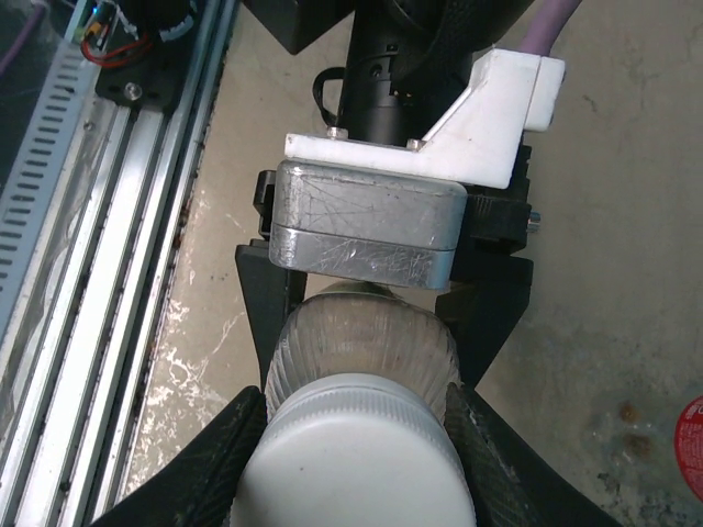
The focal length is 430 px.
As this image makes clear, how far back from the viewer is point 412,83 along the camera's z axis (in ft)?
0.531

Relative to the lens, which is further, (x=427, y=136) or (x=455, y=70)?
(x=455, y=70)

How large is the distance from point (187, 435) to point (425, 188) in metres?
0.313

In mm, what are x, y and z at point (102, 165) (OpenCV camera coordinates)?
(-219, -84, 376)

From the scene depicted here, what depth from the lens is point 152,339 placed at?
34.4 cm

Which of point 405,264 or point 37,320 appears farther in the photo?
point 37,320

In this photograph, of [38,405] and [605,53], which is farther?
[605,53]

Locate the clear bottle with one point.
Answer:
(363, 329)

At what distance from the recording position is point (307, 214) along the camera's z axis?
0.092 metres

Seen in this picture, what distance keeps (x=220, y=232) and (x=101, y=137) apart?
0.140 m

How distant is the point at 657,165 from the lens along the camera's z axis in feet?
1.411

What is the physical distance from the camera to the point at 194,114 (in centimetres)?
39.9

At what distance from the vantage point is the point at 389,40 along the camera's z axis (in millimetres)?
169

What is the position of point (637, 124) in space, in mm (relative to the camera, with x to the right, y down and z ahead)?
(295, -141, 440)

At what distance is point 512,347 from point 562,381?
51 mm

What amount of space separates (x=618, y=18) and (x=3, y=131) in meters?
0.632

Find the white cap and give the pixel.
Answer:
[357, 456]

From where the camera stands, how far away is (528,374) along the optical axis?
364 mm

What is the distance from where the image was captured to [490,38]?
0.481 ft
